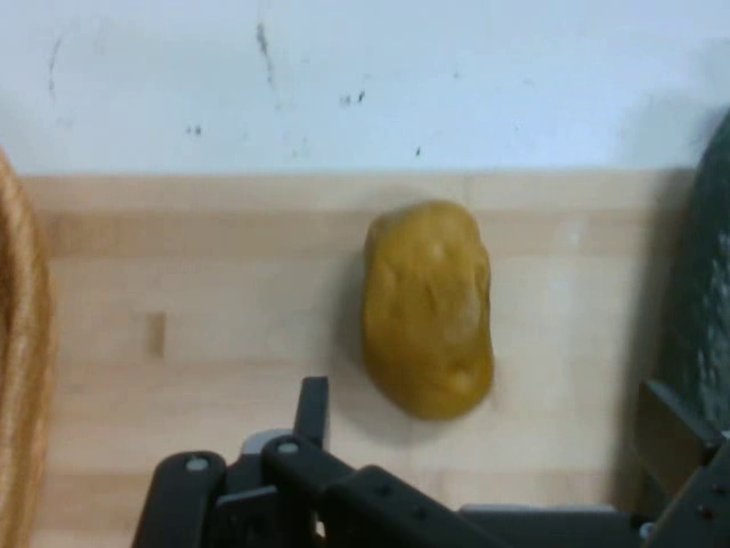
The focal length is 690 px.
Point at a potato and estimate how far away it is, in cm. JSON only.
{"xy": [429, 308], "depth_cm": 27.2}
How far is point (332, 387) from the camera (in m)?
0.314
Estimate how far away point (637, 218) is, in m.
0.337
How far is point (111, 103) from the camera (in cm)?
37.6
